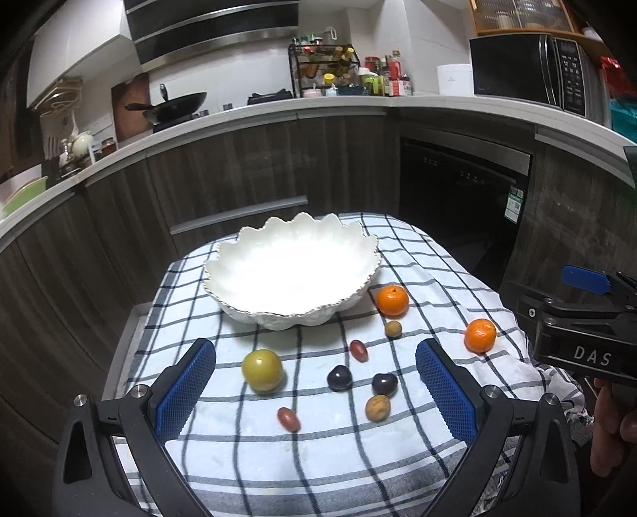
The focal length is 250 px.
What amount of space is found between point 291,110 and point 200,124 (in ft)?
1.072

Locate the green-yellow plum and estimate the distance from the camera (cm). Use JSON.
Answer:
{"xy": [262, 370], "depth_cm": 23.8}

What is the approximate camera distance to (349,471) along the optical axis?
170 mm

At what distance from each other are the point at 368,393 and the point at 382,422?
39mm

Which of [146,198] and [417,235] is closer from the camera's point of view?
[417,235]

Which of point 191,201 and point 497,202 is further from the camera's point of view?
point 191,201

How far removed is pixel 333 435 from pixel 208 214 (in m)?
0.895

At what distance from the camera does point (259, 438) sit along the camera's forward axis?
206 mm

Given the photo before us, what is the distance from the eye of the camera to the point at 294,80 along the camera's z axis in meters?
1.043

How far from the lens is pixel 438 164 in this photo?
0.671 meters

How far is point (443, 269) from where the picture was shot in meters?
0.394

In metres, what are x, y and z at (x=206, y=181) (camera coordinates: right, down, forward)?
(-0.410, -0.336, 0.807)

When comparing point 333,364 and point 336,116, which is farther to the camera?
point 336,116

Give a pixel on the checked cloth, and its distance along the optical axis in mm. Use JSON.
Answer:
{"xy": [318, 448], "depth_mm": 194}

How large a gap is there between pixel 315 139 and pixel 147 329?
810 mm

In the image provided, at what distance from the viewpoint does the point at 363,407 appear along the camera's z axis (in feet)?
0.749

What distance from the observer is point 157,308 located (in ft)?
1.249

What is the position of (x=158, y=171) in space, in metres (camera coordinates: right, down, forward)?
(-0.591, -0.374, 0.727)

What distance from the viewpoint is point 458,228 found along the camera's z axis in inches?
26.62
